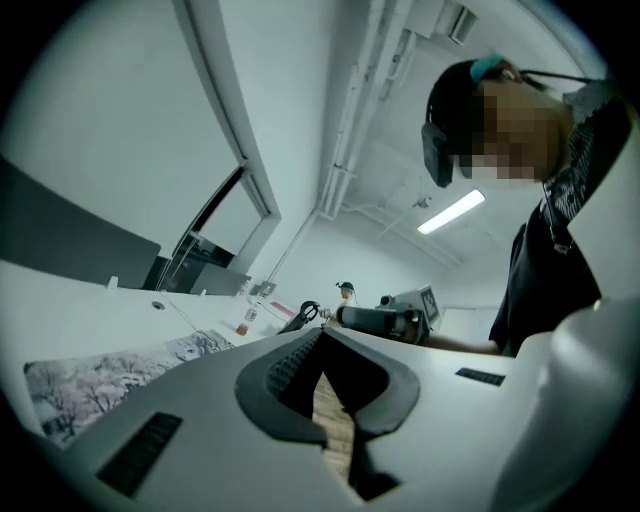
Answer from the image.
What is the depth value of point (318, 244), in centimeters? Tell me briefly. Its depth is about 305 centimeters.
Give me the range from the camera to point (453, 251). Give it in centimeters. Tell me briefly. I'd estimate 283 centimeters.
What's the depth to point (392, 282), in centimeters? Tell me briefly. Somewhere near 305 centimeters.
From this vantage point, how far off is point (312, 142), in centimeters? Tell me briefly. I'd say 138 centimeters.
From the viewpoint of this shot, is point (337, 182) under 90 centimeters away? Answer yes or no. no
In this picture, how far from the camera is point (291, 200), in centimeters? Tell me briefly. That's 173 centimeters.
